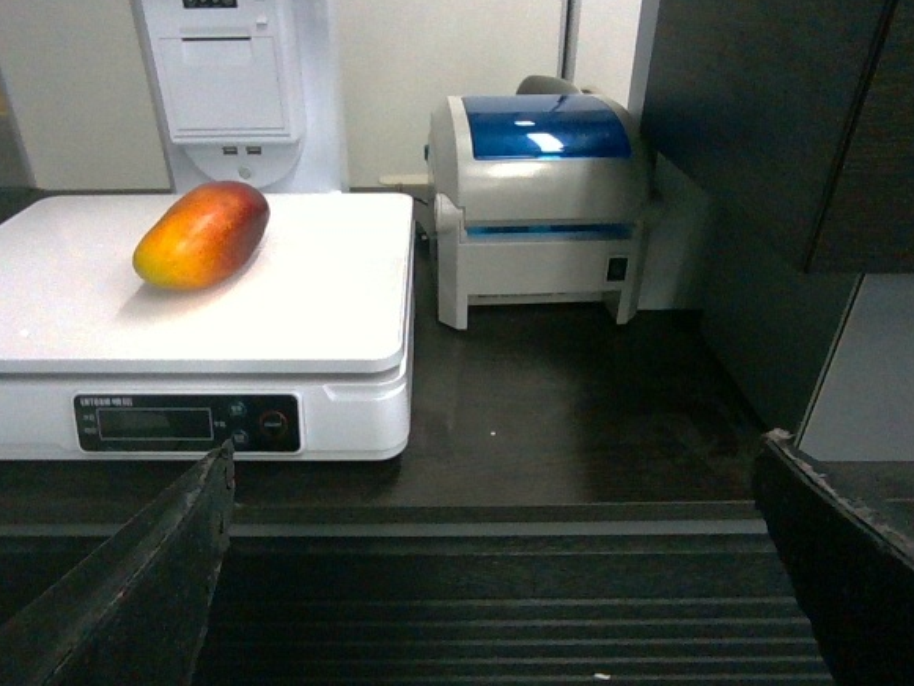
Prompt: Moving forward 300 mm along where it's aimed, does the hand stay short of the white-and-blue printer at (541, 206)?
Response: yep

Prompt: Need the left-right offset of the white-and-blue printer at (541, 206) wrt the fingertips.
Response: right by 74 mm

